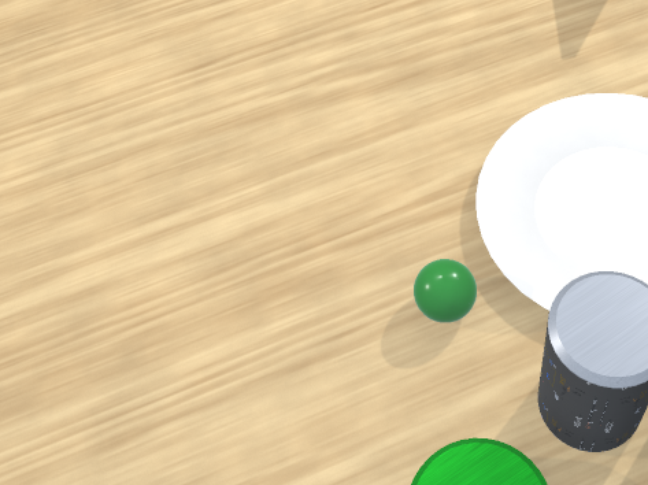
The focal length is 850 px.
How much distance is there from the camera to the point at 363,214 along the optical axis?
63.9cm

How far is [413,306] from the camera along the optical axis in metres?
0.596

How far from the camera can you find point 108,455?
58.1cm

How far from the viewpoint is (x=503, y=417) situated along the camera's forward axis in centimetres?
54.7

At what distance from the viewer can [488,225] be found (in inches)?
23.59

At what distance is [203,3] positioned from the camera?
0.778m

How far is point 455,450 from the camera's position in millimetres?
507

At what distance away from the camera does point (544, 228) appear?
23.77 inches

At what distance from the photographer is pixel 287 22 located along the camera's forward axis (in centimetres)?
75.0
